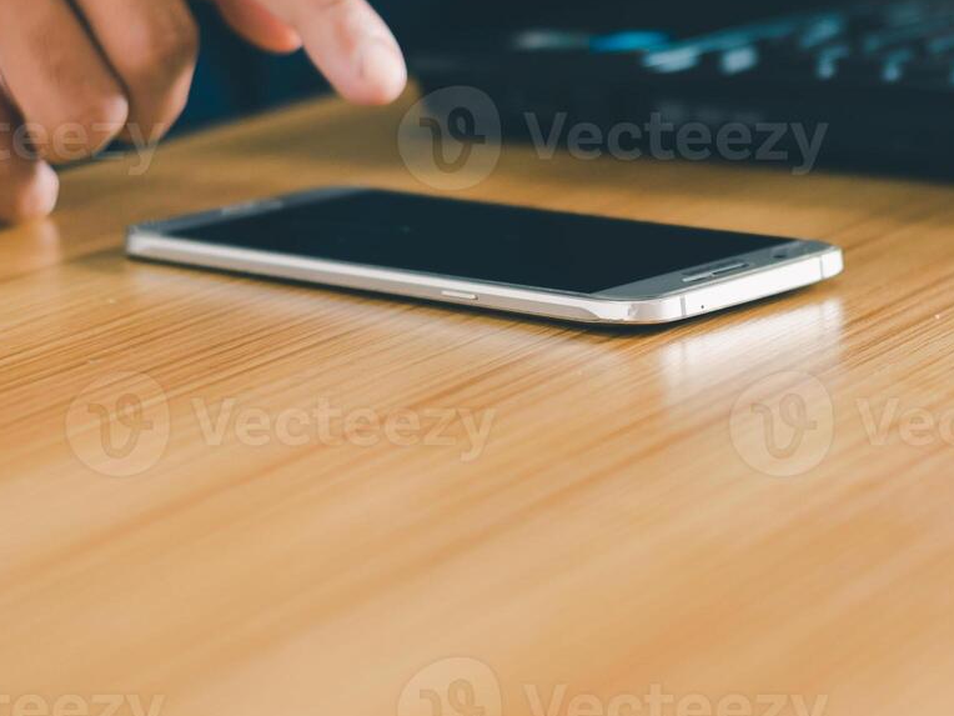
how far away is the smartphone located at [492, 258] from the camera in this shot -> 23.3in
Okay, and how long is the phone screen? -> 5.3in
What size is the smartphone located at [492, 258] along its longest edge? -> 6.1in
